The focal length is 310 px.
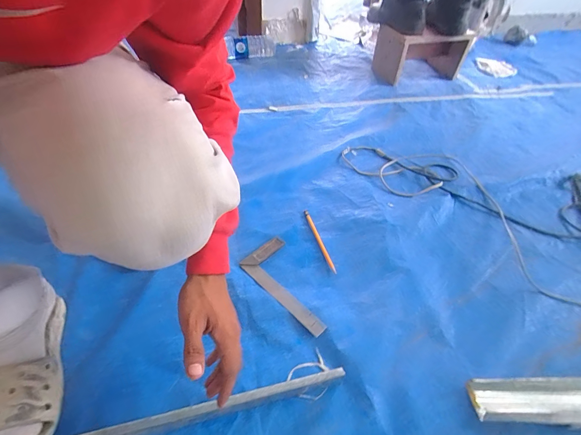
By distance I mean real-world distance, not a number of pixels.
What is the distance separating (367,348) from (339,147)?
57.4 cm

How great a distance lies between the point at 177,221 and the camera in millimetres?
220

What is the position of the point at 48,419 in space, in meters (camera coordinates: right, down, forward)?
(-0.308, 0.258, 0.397)

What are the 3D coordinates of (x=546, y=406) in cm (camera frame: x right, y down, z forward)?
(36.5, 26.9, 44.2)

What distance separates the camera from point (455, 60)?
1.21 metres

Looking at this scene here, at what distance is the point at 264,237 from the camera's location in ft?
2.15

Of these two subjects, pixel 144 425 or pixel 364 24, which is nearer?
pixel 144 425

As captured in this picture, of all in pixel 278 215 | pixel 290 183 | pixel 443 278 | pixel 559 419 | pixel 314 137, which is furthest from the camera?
pixel 314 137

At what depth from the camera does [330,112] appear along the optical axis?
1038 mm

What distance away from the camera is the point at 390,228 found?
0.67 metres

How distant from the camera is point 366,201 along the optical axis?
736mm

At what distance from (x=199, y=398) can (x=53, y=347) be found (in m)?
0.23

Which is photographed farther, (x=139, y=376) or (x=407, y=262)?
(x=407, y=262)

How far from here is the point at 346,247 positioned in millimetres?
643

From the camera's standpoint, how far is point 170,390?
1.496 feet

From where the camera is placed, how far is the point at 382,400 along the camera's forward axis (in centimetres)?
45.5

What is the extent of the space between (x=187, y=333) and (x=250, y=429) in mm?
198

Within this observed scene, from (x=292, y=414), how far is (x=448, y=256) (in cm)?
43.4

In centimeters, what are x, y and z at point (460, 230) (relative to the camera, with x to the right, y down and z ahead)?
(38.2, 2.9, 69.9)

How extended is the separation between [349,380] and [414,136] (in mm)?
742

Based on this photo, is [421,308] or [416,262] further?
[416,262]

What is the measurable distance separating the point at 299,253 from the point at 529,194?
0.62m

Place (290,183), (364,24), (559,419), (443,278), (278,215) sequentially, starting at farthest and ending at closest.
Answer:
(364,24)
(290,183)
(278,215)
(443,278)
(559,419)
